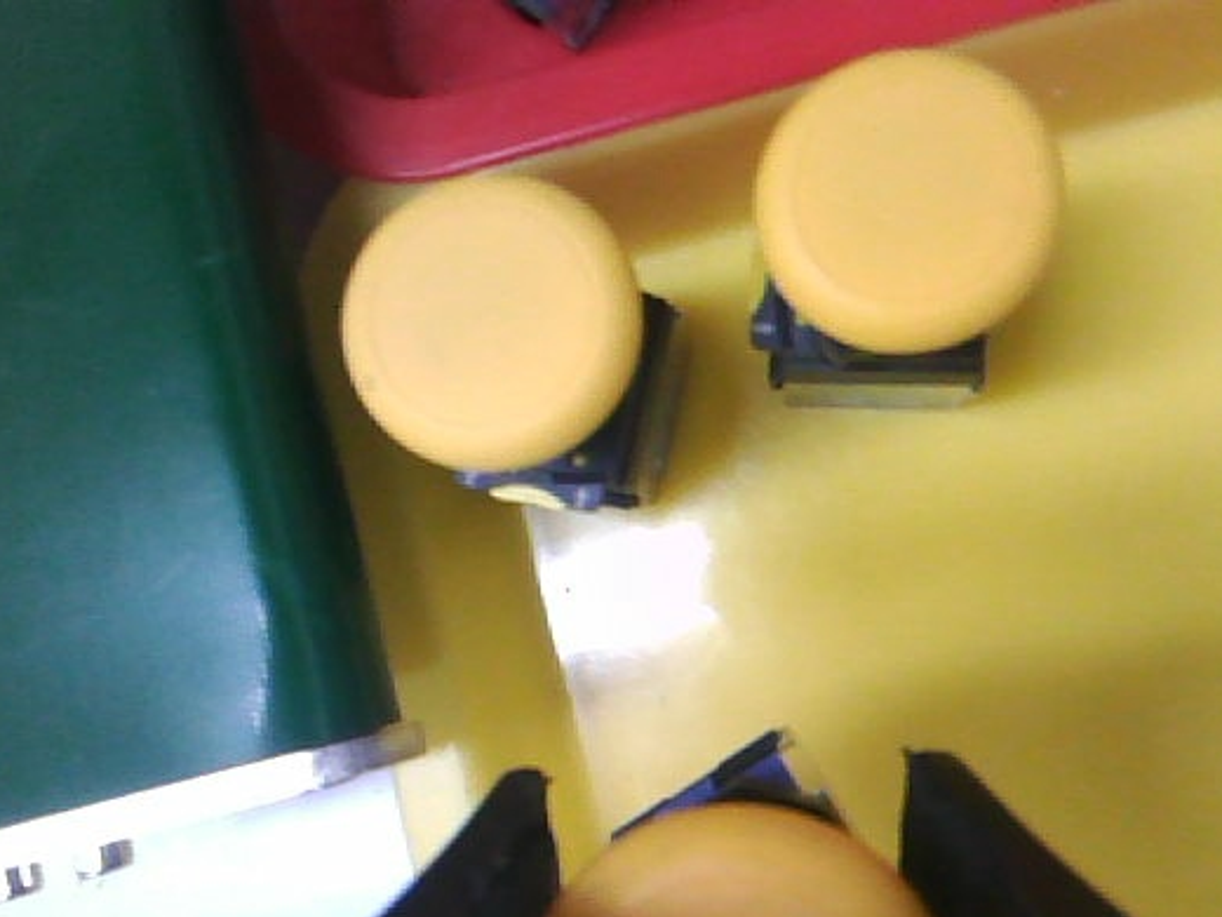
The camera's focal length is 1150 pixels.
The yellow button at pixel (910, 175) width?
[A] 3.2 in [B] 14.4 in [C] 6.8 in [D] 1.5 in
D
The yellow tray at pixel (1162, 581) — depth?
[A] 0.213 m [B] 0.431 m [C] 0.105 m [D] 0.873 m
A
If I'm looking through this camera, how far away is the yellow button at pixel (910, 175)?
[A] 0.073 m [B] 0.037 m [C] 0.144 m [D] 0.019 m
C
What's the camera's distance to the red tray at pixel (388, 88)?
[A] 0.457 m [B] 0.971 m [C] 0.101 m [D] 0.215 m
D
